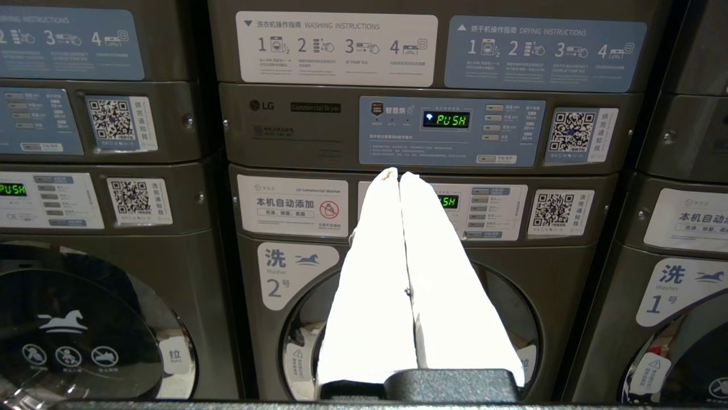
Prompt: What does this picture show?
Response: Two white gripper fingers point toward a row of dark commercial laundry machines with instruction labels, QR codes and green lit displays.

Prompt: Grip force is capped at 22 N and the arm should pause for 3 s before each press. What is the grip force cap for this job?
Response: The grip force is capped at 22 N.

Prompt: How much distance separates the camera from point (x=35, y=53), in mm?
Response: 550mm.

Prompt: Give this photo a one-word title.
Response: Laundromat

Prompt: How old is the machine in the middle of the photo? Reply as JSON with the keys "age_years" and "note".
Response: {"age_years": null, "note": "The photo doesn't show how old the machine is."}

